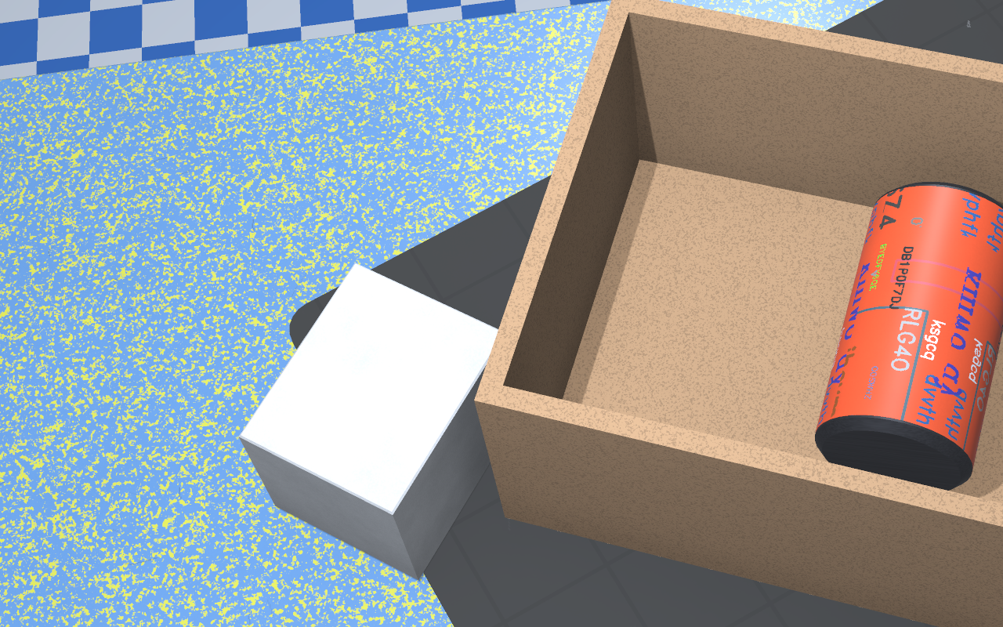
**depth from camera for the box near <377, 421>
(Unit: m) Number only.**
0.805

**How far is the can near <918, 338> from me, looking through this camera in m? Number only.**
0.807

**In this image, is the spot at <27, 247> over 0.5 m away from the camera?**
yep

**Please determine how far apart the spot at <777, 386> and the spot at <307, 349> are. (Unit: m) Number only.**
0.212

